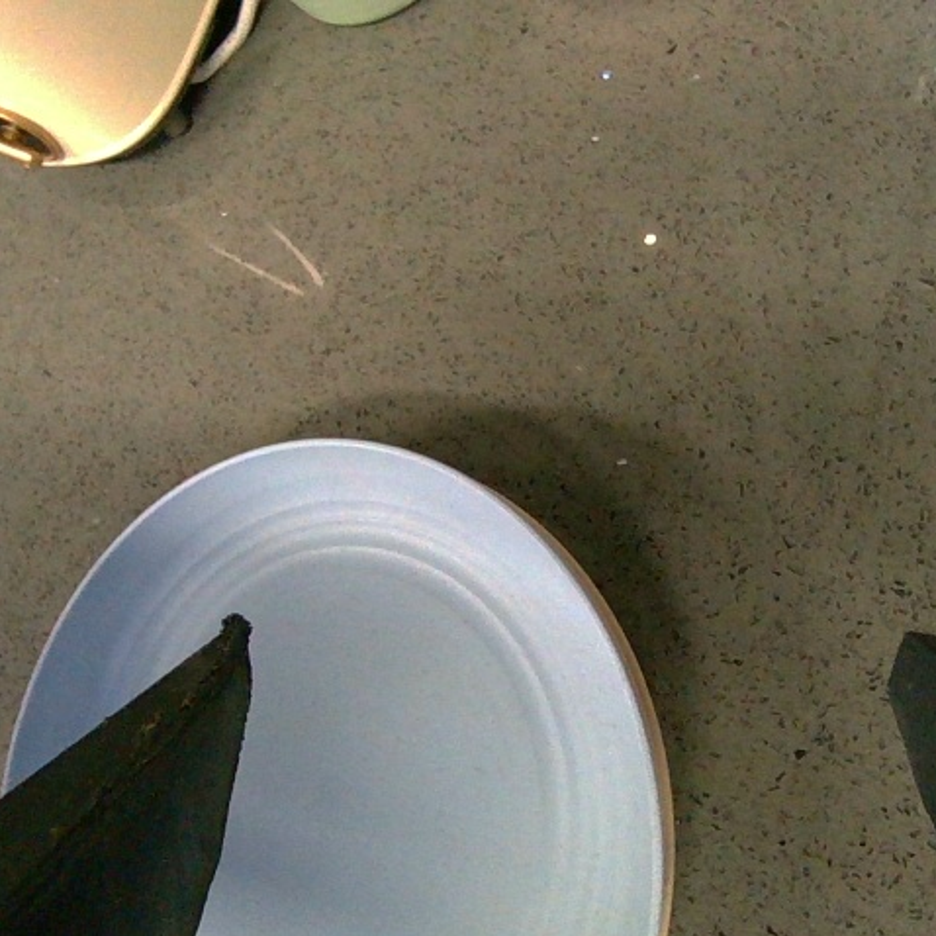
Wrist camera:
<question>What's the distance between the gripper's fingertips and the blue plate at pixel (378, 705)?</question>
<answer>I estimate 158 mm.</answer>
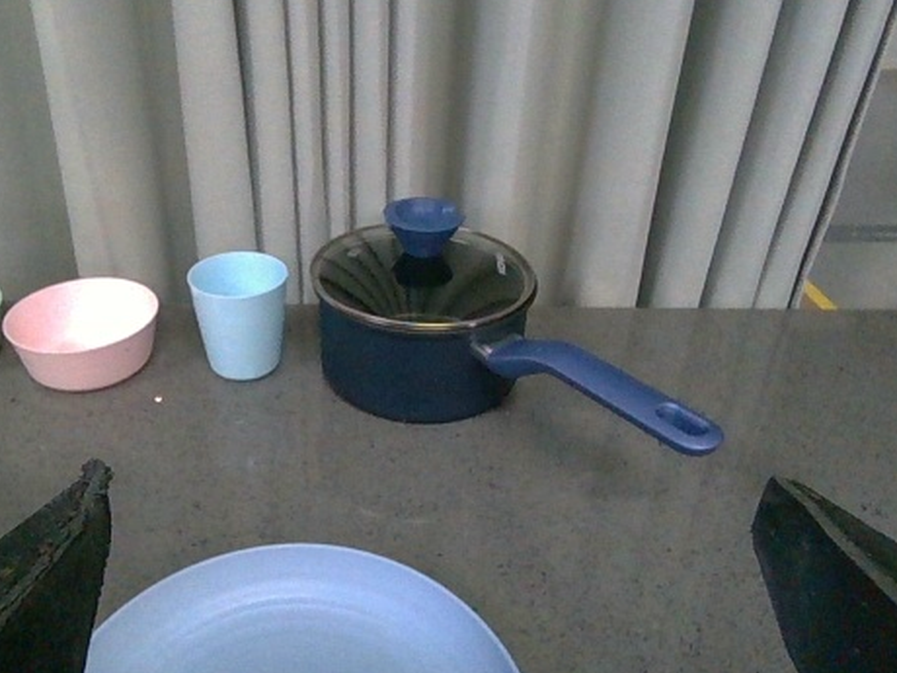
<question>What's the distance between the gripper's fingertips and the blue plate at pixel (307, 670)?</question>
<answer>I estimate 328 mm.</answer>
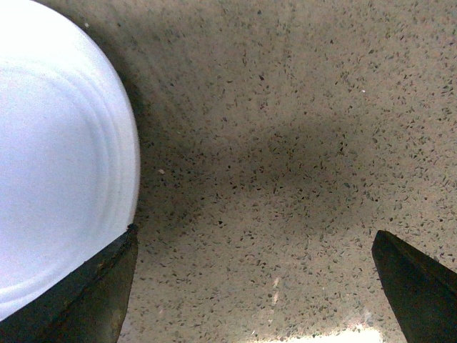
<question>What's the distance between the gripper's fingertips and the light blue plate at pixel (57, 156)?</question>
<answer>I estimate 140 mm.</answer>
